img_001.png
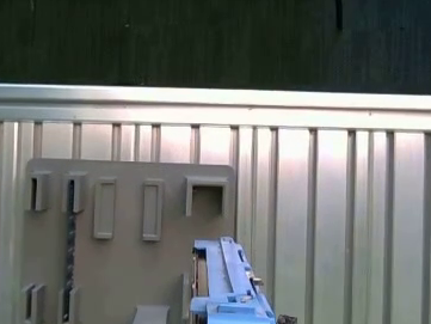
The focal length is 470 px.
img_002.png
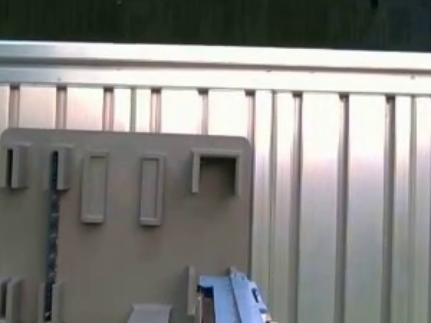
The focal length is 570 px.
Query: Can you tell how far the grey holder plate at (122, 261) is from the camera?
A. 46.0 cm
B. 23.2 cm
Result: A
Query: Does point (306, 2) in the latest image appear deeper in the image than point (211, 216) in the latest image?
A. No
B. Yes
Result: B
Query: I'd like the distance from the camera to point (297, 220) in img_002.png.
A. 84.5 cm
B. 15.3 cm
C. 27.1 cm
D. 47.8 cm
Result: D
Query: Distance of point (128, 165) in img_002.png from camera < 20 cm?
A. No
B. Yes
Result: A
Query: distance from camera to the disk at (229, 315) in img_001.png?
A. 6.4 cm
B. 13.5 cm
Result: B
